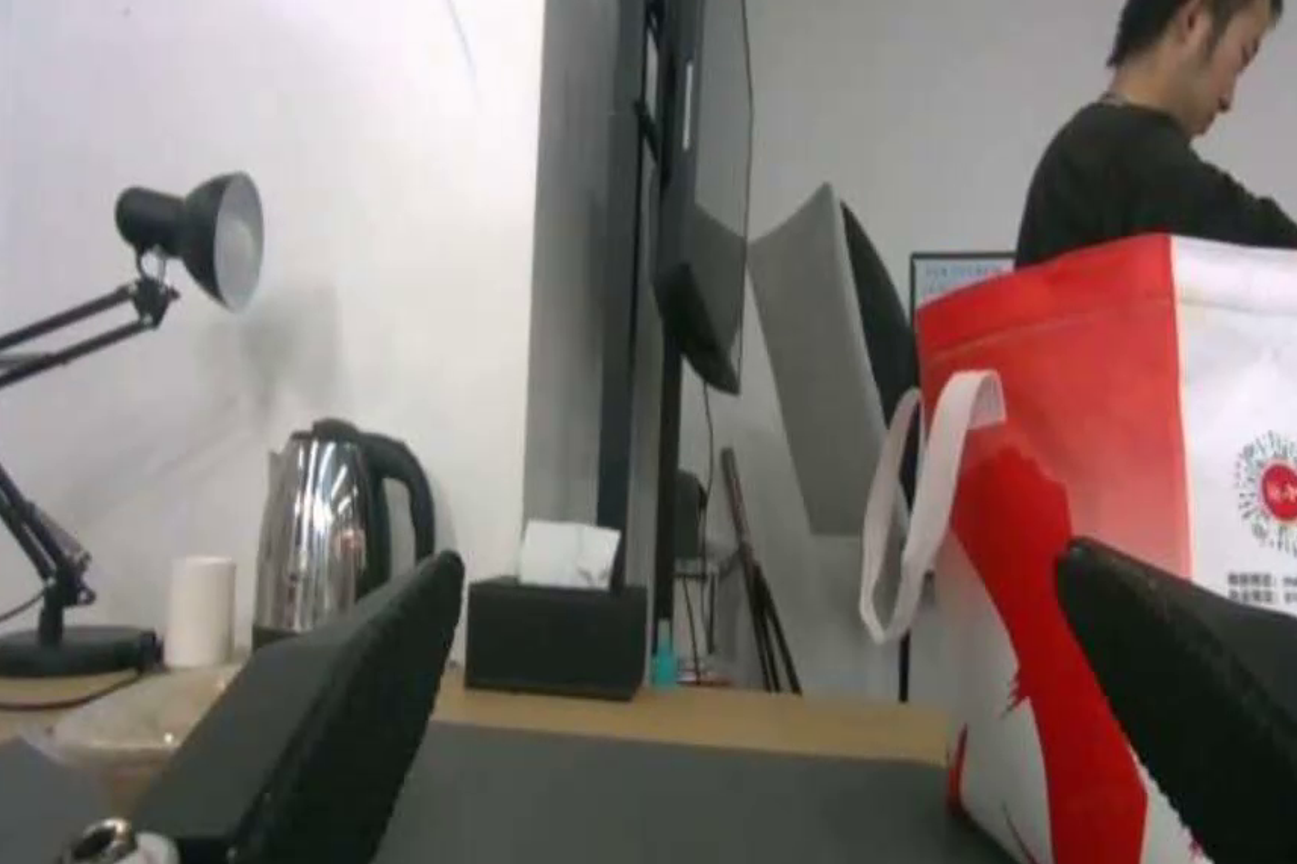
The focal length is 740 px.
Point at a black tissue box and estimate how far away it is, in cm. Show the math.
Pixel: (541, 639)
Edges: (469, 633), (647, 644)
Apparent size = sqrt((647 - 469)^2 + (644 - 633)^2) = 178 px
Physical size ≈ 20.8 cm
Distance from the camera = focal length * physical size / apparent size = 740 * 20.8 / 178 = 86.5 cm
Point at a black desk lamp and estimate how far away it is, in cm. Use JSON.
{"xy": [212, 230], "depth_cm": 80.0}
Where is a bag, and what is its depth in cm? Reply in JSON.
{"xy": [1196, 404], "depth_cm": 34.4}
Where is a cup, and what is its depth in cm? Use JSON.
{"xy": [203, 583], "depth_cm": 83.1}
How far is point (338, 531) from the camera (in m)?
0.873
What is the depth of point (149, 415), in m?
1.048
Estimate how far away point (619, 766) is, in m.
0.642
